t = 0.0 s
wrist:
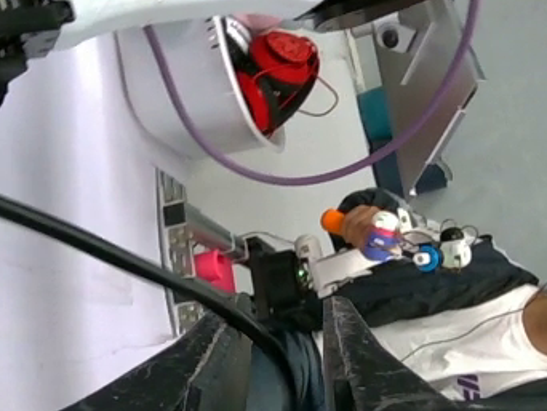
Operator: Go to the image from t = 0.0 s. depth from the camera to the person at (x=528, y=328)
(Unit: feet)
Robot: 4 ft
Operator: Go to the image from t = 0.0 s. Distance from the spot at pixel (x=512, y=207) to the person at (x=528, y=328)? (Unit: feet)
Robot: 4 ft
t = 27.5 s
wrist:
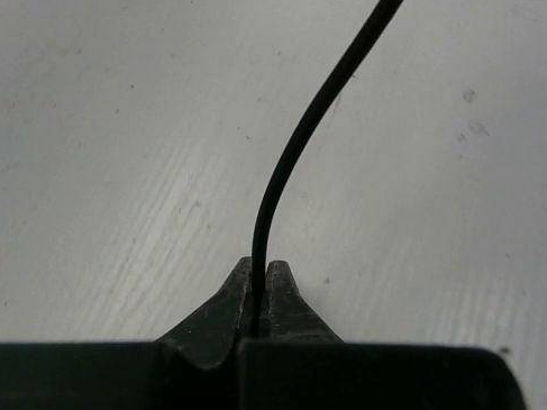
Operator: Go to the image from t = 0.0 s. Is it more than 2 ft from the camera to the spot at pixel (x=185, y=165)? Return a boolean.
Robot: True
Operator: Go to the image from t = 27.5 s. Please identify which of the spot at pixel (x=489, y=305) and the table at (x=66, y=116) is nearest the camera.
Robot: The spot at pixel (x=489, y=305)
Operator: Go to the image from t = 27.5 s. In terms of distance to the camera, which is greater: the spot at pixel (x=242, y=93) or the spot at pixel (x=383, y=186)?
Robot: The spot at pixel (x=242, y=93)
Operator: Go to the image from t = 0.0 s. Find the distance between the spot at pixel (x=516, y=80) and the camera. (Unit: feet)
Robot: 8 ft
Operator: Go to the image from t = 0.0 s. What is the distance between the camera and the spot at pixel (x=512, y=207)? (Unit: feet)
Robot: 7 ft
